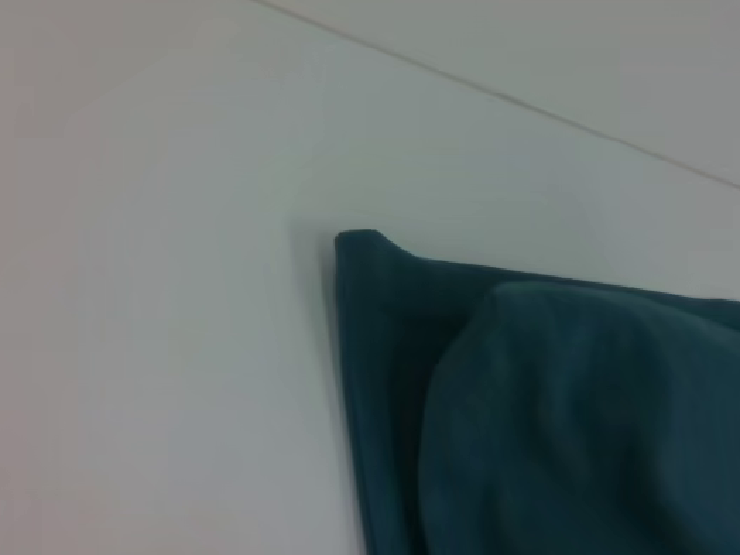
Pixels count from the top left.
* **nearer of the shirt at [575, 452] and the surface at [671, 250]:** the shirt at [575, 452]
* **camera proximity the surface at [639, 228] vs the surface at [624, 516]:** the surface at [624, 516]
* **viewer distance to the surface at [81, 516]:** 17.6 centimeters
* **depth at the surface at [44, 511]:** 17.3 centimeters
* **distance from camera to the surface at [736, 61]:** 43.1 centimeters
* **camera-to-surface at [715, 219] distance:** 34.8 centimeters
